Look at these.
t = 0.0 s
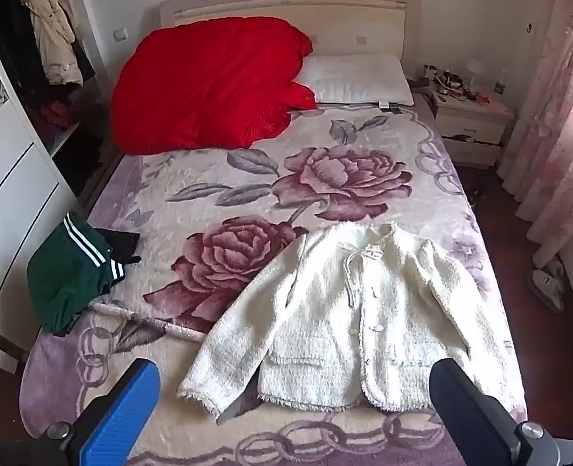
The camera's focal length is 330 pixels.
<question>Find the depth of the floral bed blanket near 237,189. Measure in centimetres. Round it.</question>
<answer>107</answer>
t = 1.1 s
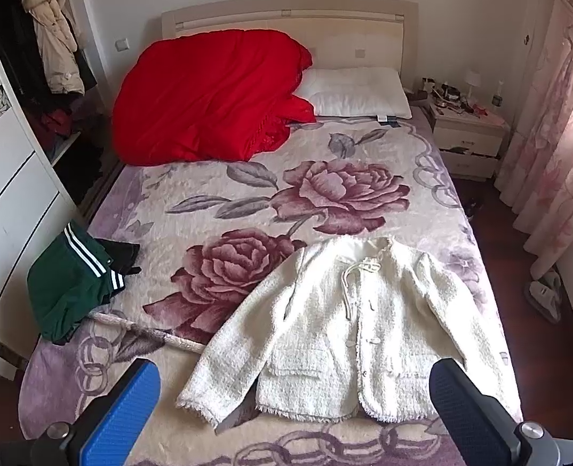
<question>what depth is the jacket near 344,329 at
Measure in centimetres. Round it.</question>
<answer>73</answer>
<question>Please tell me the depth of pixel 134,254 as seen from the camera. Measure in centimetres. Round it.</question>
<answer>94</answer>
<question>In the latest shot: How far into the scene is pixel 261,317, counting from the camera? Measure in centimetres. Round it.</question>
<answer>75</answer>
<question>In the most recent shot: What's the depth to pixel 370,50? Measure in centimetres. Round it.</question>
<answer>149</answer>
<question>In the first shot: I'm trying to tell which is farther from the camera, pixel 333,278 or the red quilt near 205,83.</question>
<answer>red quilt near 205,83</answer>
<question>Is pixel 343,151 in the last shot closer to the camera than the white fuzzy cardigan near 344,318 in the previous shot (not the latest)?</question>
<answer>No</answer>
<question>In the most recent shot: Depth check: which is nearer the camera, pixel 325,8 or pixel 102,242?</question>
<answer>pixel 102,242</answer>
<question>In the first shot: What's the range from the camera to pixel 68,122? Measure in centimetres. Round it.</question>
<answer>161</answer>
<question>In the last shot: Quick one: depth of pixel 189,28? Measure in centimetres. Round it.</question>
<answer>148</answer>
